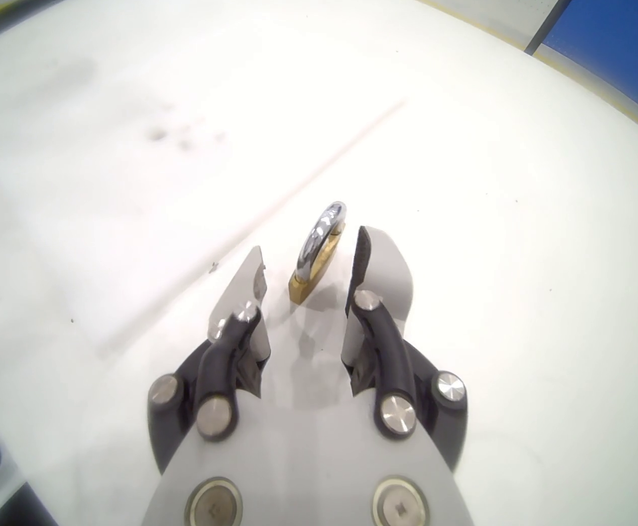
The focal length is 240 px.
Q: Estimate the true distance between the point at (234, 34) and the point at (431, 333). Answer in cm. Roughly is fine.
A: ~35cm
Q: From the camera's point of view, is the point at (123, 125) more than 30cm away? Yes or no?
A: no
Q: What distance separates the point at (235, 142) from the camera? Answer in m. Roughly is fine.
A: ~0.19m
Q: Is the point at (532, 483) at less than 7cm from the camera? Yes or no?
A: no
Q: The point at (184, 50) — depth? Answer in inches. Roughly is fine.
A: ~9in
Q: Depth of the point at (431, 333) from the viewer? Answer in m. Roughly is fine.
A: ~0.15m
